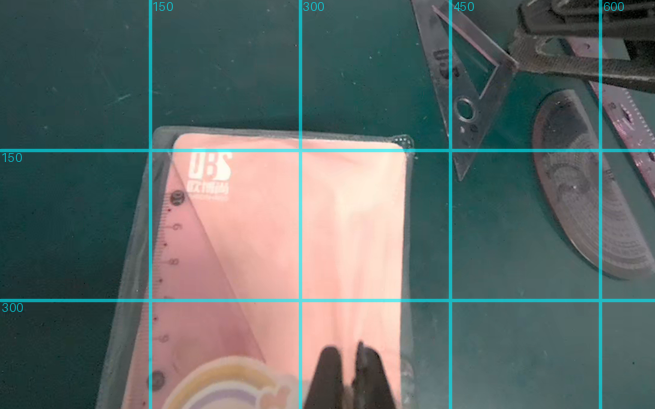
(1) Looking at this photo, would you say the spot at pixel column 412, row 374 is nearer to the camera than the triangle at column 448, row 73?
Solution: yes
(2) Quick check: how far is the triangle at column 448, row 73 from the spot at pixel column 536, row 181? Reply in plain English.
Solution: They're about 65 millimetres apart.
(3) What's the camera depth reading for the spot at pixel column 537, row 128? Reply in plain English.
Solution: Roughly 200 millimetres from the viewpoint.
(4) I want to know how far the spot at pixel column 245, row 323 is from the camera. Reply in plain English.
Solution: 122 millimetres, roughly.
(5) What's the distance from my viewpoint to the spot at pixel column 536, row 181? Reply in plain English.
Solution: Maybe 191 millimetres.
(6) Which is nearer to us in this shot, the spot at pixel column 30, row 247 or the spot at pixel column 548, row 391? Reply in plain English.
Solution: The spot at pixel column 30, row 247, it seems.
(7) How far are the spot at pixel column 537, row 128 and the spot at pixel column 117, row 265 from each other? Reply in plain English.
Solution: The distance is about 194 millimetres.
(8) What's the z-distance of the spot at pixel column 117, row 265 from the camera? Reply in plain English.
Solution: Looks like 125 millimetres.
